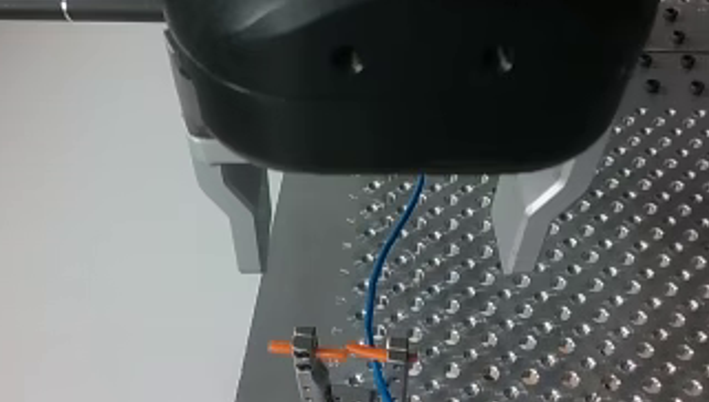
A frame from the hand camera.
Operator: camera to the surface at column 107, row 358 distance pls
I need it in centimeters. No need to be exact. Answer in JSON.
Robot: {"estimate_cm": 115}
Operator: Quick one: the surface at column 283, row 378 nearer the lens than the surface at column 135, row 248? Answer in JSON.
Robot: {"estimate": true}
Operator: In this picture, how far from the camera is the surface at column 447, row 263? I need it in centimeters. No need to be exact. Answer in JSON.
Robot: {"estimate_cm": 40}
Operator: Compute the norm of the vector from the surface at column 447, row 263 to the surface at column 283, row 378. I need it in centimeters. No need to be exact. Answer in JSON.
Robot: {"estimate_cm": 12}
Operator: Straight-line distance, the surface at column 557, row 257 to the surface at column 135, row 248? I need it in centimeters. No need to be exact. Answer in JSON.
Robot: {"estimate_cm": 106}
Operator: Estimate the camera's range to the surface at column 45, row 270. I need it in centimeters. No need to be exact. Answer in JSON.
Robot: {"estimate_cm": 128}
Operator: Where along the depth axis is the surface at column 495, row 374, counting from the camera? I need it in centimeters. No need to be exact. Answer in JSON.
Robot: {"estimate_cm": 35}
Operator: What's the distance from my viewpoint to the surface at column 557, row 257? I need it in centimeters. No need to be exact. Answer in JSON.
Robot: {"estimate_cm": 40}
